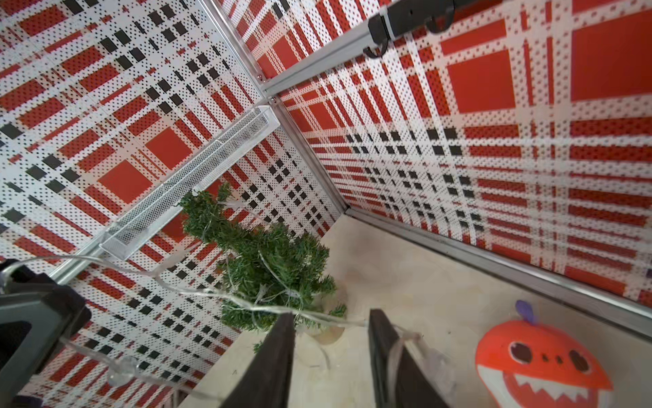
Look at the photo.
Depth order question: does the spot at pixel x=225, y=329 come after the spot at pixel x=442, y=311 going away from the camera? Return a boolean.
true
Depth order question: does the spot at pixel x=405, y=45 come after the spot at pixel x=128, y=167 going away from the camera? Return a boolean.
false
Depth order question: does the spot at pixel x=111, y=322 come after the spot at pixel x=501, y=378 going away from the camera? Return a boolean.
true
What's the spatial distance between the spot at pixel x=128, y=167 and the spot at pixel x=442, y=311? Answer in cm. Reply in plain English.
roughly 74.5 centimetres
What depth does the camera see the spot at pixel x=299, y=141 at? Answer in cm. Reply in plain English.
Estimated at 72.9 centimetres.
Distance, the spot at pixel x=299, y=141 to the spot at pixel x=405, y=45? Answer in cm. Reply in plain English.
46.1 centimetres or so.
